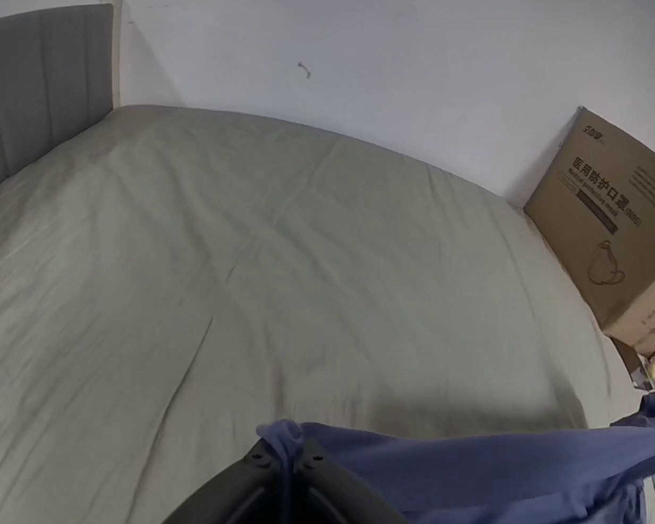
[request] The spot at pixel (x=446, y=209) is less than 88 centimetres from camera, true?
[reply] yes
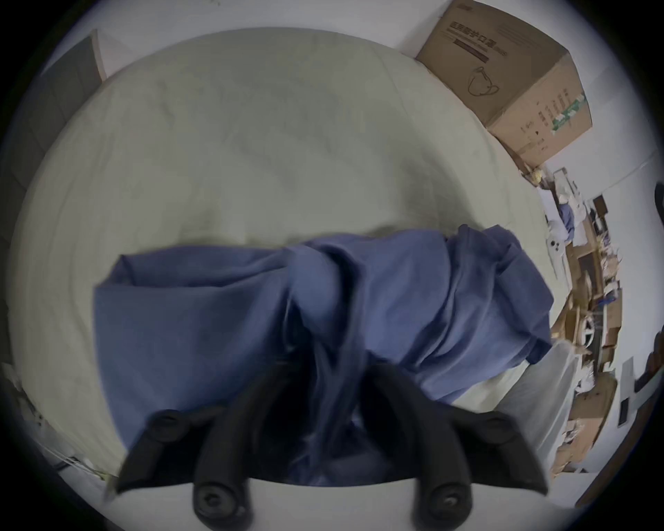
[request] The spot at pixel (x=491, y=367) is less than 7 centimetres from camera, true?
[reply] no
